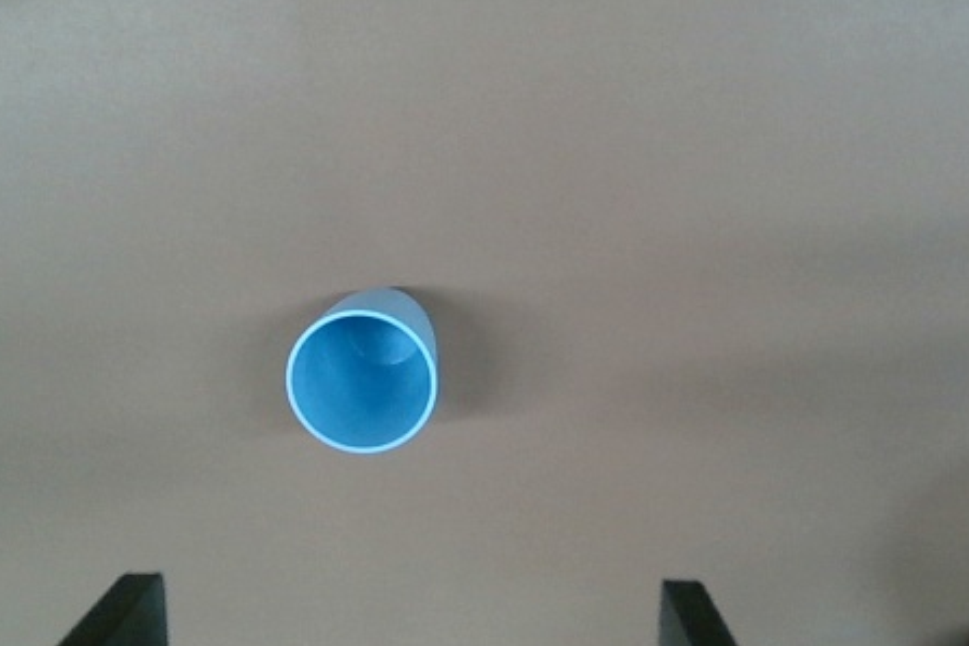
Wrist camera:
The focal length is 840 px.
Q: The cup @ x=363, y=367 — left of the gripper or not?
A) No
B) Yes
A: B
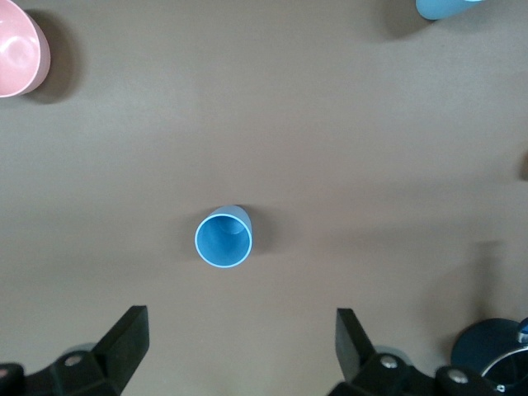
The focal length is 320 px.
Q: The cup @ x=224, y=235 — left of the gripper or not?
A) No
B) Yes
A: B
